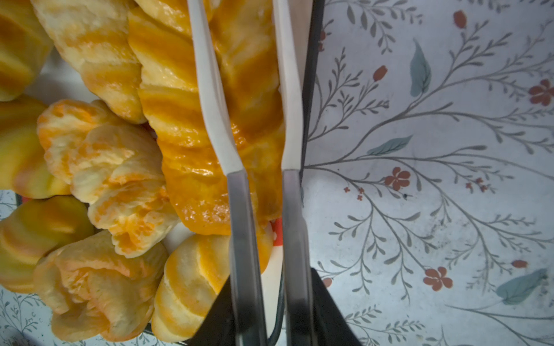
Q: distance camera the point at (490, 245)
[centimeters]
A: approx. 13 cm
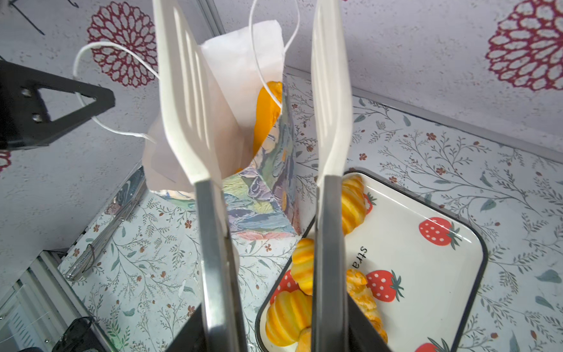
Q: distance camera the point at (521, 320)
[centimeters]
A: approx. 33 cm
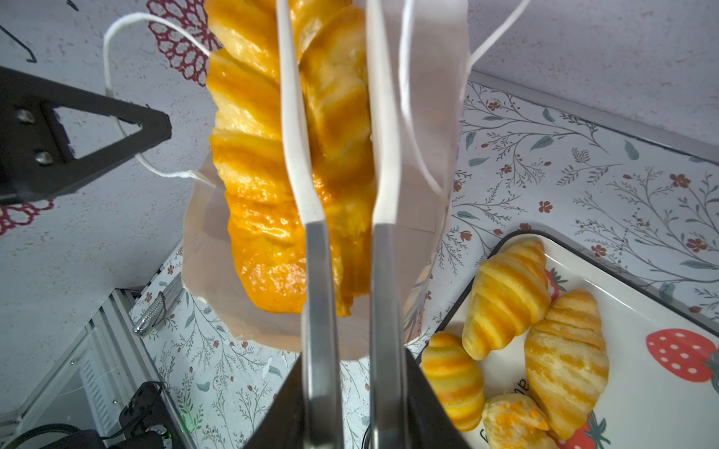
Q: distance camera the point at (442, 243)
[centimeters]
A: approx. 37 cm
